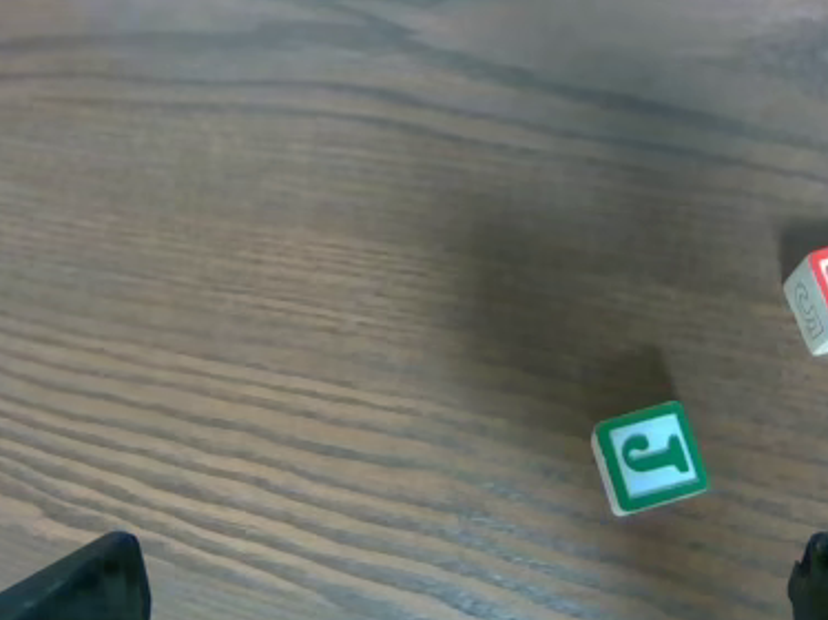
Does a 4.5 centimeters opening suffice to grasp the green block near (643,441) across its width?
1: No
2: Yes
2

